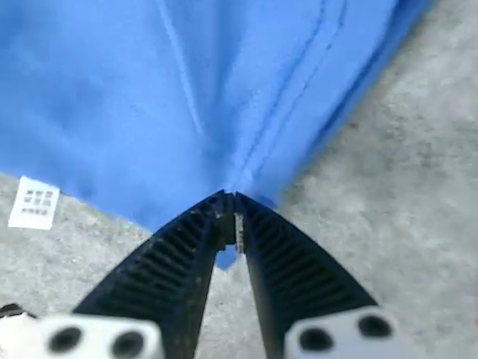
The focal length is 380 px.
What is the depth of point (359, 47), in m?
0.127
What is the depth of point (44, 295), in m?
0.224
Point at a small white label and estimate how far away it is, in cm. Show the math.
Position in the image: (33, 202)
Opposite edges: (14, 201), (54, 212)
Size in pixels = sqrt((54 - 14)^2 + (212 - 201)^2) = 41 px
Actual size: about 2.0 cm
Depth = focal length * actual size / size in pixels = 380 * 2.0 / 41 = 18.5 cm
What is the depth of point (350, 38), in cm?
12.7
